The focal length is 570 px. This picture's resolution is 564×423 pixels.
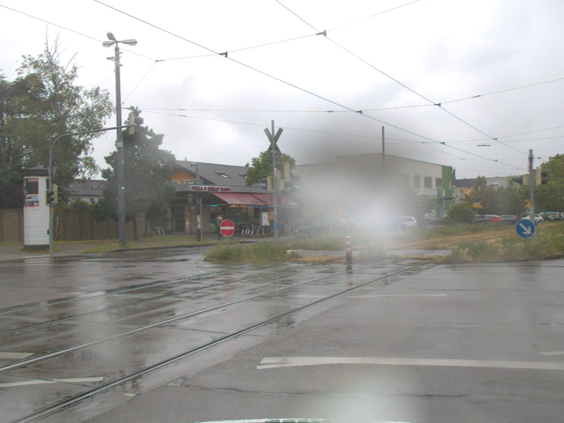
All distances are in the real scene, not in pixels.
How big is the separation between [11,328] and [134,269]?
820 centimetres

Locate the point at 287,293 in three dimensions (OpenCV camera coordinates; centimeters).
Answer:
(11, 154, 1130)

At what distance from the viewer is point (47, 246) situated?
3036 centimetres

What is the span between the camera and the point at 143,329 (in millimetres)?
7768

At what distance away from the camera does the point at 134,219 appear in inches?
1560

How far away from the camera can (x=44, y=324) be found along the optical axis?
28.1 ft

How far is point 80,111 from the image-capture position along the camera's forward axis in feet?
130

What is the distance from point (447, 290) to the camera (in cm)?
1084

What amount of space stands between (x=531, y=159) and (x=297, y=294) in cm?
1422

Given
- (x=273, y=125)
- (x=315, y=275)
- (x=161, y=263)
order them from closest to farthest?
(x=315, y=275) < (x=161, y=263) < (x=273, y=125)

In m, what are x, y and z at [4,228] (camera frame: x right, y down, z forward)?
(-19.29, 1.13, 39.50)

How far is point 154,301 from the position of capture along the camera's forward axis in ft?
34.8

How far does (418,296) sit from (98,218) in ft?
105

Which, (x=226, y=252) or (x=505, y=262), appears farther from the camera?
(x=226, y=252)

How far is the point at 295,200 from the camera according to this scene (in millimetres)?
55482

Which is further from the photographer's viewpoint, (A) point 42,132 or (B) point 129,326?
(A) point 42,132

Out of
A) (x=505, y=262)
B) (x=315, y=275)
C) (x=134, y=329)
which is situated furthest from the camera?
(x=505, y=262)

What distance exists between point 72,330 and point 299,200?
4819cm

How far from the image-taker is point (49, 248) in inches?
1201

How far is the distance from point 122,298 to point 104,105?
3081cm

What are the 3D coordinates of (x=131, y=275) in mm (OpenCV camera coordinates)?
(-3978, 1610, 15036)

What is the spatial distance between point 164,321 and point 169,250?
24.0m

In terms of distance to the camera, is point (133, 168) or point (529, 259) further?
point (133, 168)
